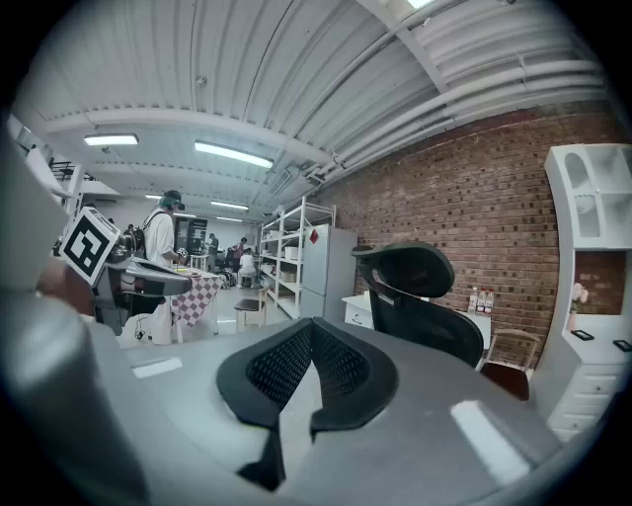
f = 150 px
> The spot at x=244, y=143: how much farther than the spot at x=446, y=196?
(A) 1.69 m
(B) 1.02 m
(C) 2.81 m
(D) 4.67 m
(B)
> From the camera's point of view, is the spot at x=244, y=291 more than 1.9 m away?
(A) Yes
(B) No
(A)
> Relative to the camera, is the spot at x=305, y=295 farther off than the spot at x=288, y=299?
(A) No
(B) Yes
(A)
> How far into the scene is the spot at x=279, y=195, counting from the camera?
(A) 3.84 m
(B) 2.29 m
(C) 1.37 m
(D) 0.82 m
(A)
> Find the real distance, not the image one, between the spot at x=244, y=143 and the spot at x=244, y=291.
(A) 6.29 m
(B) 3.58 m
(B)
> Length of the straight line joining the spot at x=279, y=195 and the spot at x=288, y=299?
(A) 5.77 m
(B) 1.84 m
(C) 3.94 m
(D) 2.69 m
(D)
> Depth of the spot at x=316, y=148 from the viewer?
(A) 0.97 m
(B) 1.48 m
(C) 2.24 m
(C)
